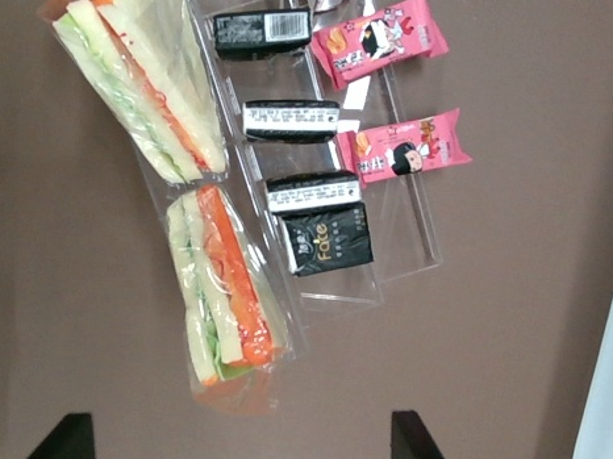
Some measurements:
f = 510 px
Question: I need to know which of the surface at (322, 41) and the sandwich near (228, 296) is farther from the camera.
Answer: The surface at (322, 41)

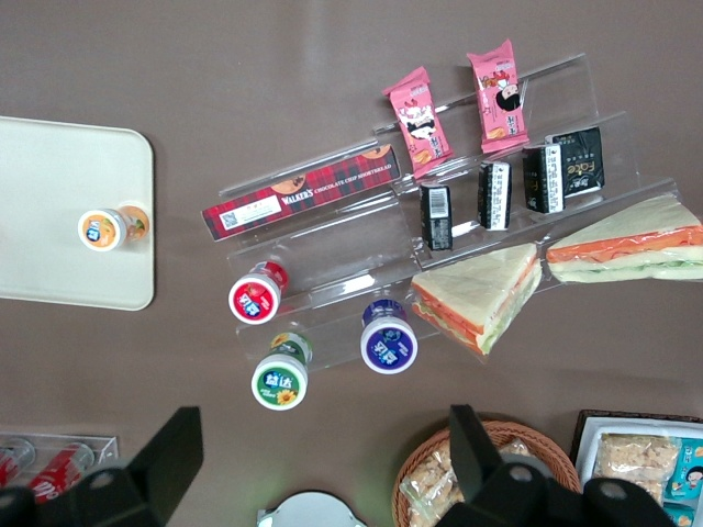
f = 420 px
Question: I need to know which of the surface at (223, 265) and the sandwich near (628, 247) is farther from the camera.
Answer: The surface at (223, 265)

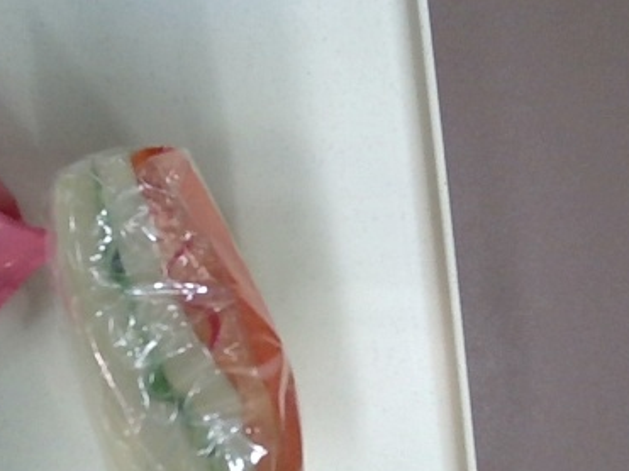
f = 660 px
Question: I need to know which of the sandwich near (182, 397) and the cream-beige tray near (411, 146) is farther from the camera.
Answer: The cream-beige tray

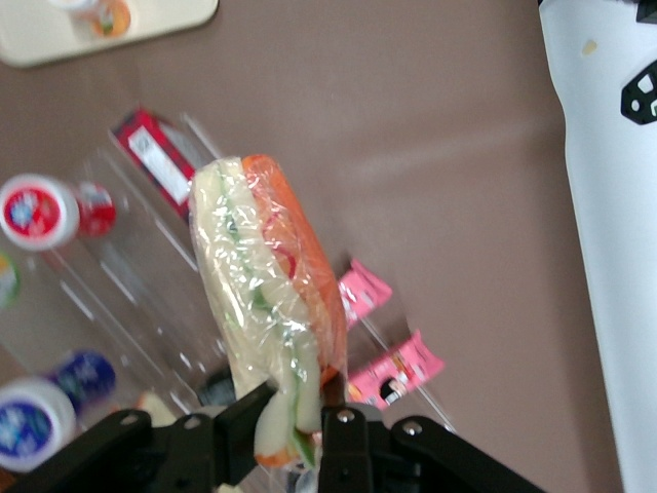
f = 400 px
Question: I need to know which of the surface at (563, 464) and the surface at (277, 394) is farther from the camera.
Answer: The surface at (563, 464)

